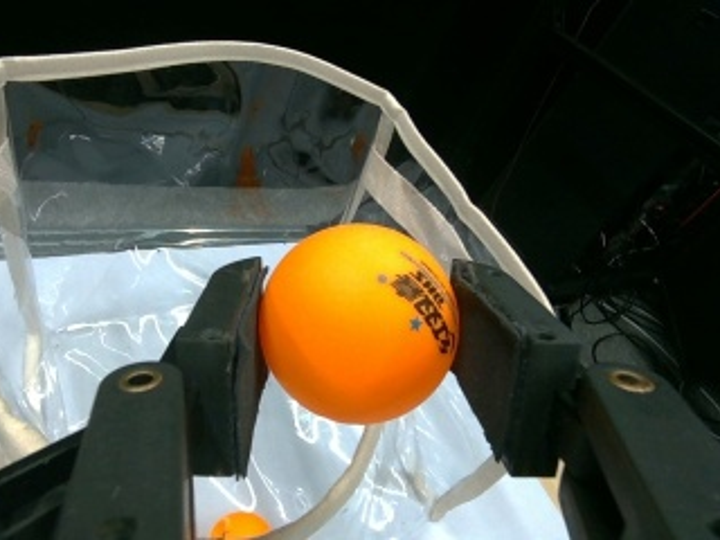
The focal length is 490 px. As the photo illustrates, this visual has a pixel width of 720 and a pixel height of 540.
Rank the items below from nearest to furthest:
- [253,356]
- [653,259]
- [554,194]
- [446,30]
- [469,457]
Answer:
[253,356] → [469,457] → [446,30] → [554,194] → [653,259]

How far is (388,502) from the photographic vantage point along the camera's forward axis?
34.1cm

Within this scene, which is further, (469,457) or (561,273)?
(561,273)

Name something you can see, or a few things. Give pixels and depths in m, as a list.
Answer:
- small orange plastic ball (358, 325): 0.084 m

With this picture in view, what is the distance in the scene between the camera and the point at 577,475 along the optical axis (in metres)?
0.074

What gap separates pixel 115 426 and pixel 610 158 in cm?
151.8

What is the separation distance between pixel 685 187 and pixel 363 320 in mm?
1886

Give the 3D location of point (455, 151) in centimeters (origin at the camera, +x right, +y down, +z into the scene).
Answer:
(26.8, -33.6, 141.9)

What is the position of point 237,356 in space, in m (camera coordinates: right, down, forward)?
(-0.019, 0.013, 0.075)

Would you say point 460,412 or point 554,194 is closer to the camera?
point 460,412

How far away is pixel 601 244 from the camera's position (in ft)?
5.557

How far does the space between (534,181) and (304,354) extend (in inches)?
58.36

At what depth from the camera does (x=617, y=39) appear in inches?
45.66

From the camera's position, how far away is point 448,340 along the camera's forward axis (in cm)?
9.1

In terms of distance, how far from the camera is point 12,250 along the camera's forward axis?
257 millimetres

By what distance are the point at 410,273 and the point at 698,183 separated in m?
1.906

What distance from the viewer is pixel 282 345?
8.9cm

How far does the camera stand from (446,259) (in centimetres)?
29.0
